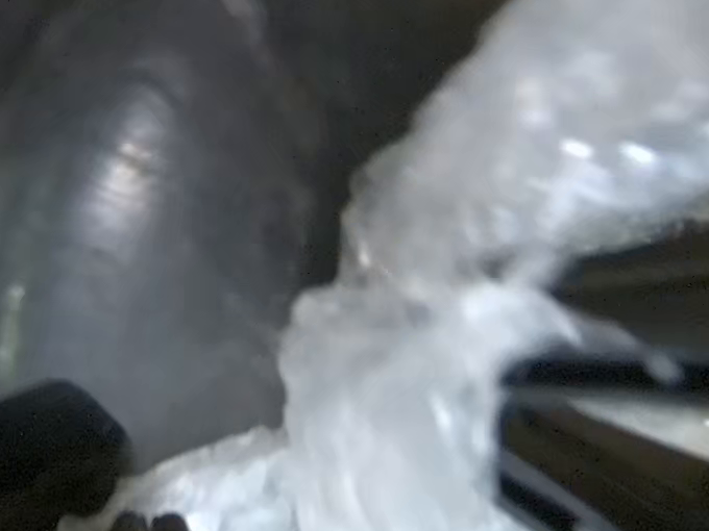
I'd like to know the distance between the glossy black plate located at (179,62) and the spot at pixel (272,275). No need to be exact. 0.04 metres
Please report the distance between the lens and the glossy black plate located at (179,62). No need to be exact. 0.08 metres
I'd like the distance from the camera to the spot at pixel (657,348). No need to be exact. 0.09 metres
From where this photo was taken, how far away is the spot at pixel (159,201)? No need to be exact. 0.09 metres
